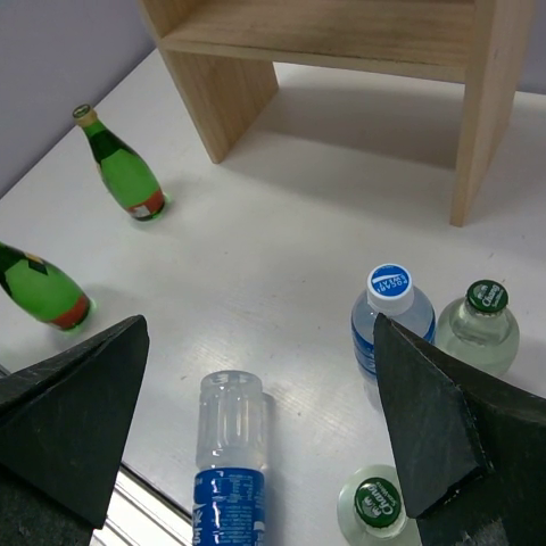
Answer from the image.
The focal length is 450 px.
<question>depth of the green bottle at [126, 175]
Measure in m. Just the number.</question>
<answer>0.623</answer>
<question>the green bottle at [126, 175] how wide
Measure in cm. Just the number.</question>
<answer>5.5</answer>
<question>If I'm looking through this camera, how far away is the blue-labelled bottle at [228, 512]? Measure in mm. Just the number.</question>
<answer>382</answer>
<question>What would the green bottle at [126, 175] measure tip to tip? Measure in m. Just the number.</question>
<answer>0.187</answer>
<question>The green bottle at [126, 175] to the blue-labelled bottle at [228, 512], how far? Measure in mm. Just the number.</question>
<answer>449</answer>
